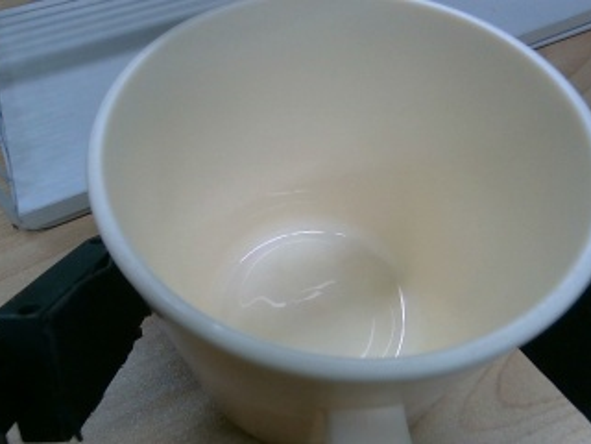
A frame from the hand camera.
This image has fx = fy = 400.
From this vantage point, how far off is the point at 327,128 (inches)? Approx. 4.4 inches.
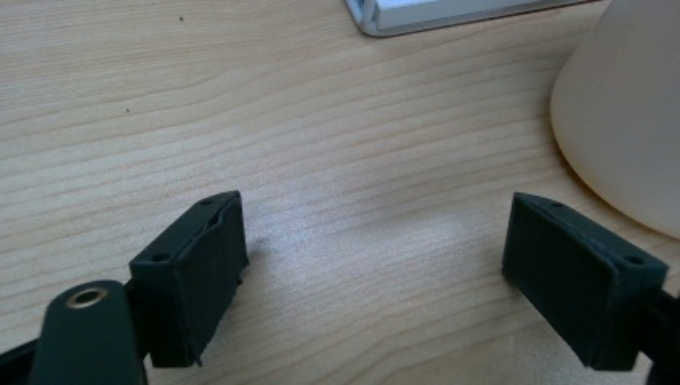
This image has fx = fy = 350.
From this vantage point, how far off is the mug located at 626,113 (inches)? Approx. 3.7 inches.
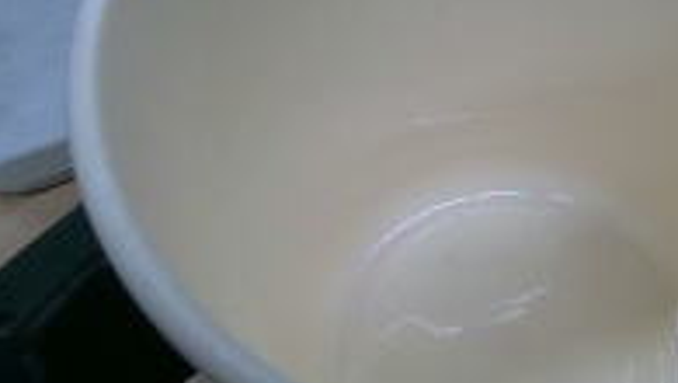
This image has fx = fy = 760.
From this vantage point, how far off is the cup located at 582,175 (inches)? Approx. 5.2 inches.
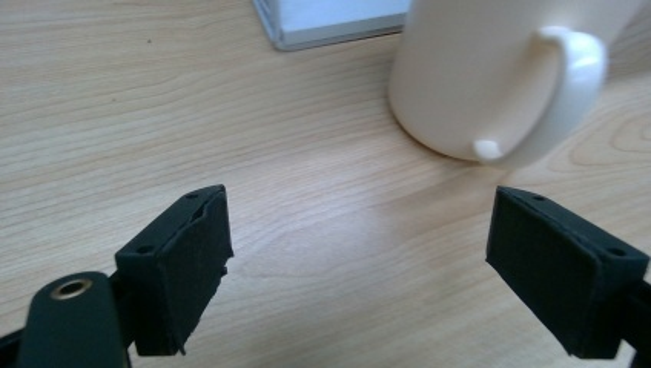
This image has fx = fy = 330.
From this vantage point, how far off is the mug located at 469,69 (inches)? Approx. 5.2 inches.
